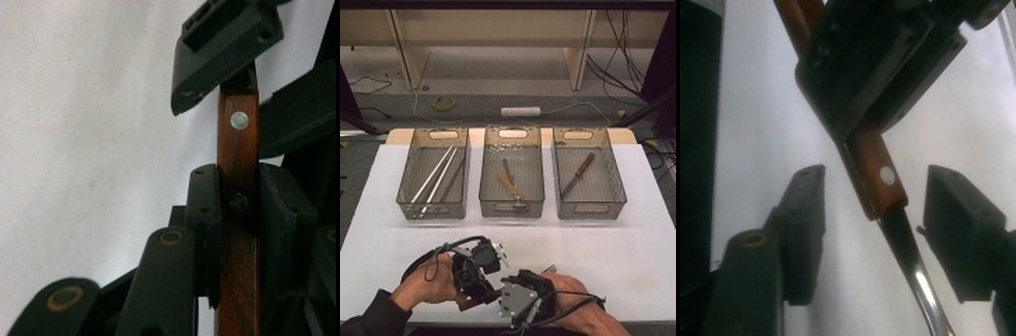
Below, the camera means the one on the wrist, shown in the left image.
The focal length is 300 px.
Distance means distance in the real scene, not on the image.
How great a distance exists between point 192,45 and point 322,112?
49 mm

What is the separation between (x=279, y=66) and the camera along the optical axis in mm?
154

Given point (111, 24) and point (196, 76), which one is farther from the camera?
point (111, 24)

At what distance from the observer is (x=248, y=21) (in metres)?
0.073

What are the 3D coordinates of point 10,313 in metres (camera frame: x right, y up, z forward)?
(-0.072, -0.067, 0.152)

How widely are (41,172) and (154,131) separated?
0.055 m

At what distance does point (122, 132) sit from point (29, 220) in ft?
0.192

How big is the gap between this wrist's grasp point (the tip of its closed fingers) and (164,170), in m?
0.051

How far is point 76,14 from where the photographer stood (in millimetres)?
147

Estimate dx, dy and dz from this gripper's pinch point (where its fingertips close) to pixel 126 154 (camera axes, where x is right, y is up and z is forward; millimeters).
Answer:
(-46, 14, 41)

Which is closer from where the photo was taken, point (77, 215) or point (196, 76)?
point (196, 76)

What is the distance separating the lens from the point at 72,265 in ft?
0.500

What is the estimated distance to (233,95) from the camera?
0.283 feet

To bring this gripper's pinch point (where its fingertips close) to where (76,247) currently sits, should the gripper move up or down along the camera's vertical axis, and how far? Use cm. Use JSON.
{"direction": "down", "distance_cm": 3.0}

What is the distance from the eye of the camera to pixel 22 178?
149 mm

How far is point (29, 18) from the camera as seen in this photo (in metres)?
0.146

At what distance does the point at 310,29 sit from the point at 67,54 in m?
0.124

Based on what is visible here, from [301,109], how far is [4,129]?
128 millimetres

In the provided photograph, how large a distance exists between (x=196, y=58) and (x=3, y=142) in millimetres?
103

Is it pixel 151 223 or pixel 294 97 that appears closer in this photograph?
pixel 294 97

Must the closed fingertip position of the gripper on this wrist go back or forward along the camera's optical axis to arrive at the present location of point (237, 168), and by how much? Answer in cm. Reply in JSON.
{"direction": "back", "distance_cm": 2.4}

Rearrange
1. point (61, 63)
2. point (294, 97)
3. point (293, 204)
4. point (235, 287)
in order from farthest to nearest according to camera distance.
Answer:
point (61, 63) > point (294, 97) > point (235, 287) > point (293, 204)

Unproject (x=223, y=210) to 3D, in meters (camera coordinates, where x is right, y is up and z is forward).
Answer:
(0.016, -0.013, 0.088)

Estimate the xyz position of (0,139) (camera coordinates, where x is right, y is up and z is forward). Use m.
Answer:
(-0.074, 0.013, 0.148)

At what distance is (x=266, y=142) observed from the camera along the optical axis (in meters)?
0.113

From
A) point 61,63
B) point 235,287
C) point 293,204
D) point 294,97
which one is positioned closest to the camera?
point 293,204

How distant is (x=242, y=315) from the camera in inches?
3.41
